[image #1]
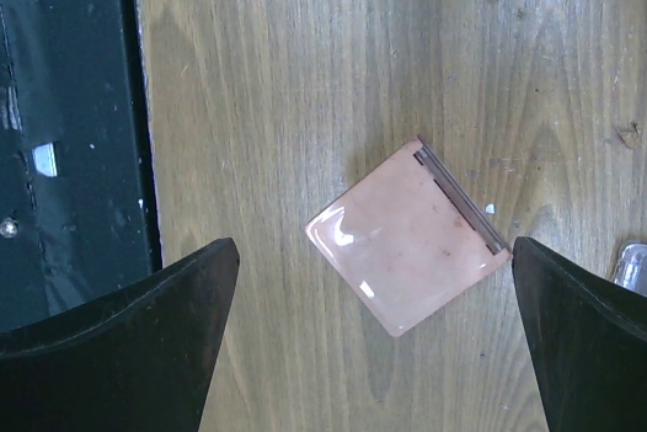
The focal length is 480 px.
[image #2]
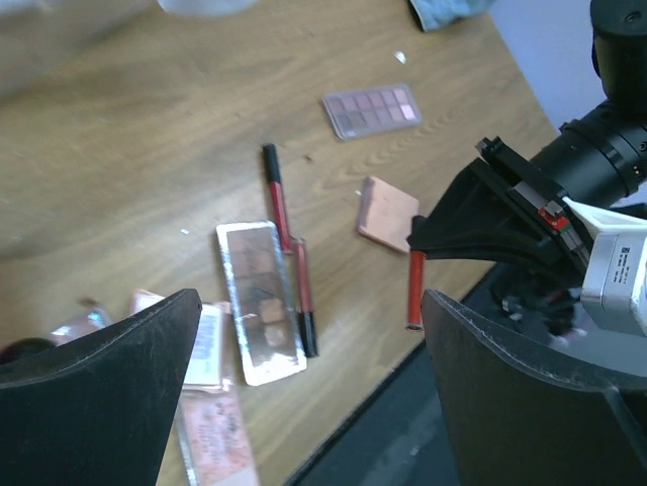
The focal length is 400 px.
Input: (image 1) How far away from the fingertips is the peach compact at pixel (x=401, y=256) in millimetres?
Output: Approx. 66 mm
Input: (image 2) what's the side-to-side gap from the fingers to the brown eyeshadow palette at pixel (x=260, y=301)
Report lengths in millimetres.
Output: 47 mm to the left
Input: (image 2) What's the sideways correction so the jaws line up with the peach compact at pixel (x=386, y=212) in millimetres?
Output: 70 mm to the right
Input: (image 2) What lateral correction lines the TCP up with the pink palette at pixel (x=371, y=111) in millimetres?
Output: 58 mm to the right
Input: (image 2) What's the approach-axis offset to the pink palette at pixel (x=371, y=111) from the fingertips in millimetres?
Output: Approx. 326 mm
